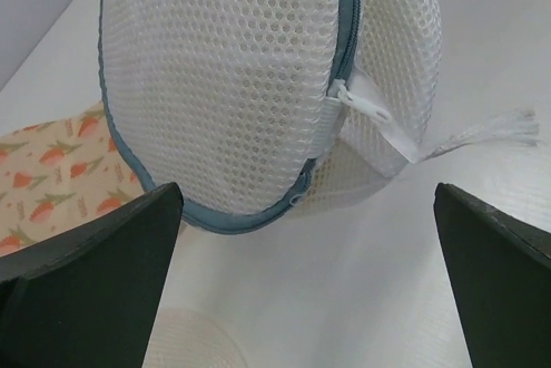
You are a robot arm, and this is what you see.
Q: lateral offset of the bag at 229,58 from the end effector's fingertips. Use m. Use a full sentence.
Measured sideways from the fingers, the position of the bag at 229,58 is 0.030 m left.
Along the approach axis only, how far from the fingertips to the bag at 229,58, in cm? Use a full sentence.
The bag at 229,58 lies ahead of the gripper tips, along the gripper axis, by 5.3 cm.
